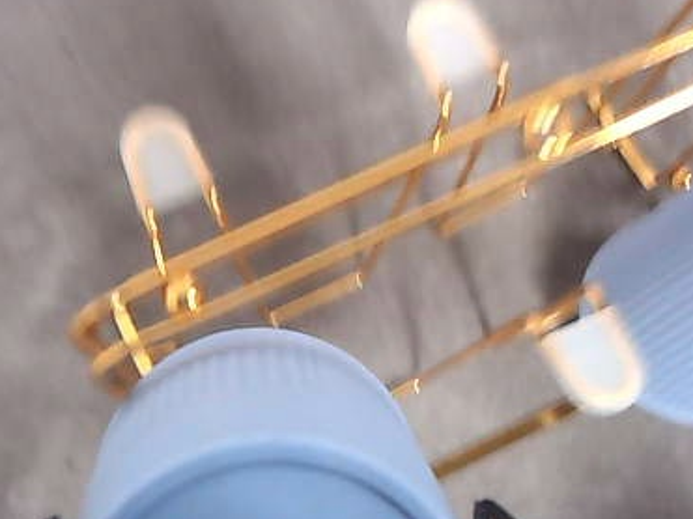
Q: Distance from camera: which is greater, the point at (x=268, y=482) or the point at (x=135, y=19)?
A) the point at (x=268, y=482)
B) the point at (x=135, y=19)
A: B) the point at (x=135, y=19)
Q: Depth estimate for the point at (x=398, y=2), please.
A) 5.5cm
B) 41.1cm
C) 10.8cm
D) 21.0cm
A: B) 41.1cm
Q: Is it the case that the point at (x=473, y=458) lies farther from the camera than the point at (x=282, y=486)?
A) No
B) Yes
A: B) Yes
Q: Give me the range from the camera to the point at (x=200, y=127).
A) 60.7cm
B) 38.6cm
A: B) 38.6cm
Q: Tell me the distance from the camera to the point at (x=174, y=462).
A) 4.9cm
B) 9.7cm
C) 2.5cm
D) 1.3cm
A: B) 9.7cm
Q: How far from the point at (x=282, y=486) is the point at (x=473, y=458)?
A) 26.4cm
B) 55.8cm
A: A) 26.4cm
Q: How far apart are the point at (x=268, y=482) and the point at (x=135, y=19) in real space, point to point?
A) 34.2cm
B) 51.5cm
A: A) 34.2cm
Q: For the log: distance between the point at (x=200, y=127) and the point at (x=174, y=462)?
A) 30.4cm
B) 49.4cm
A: A) 30.4cm
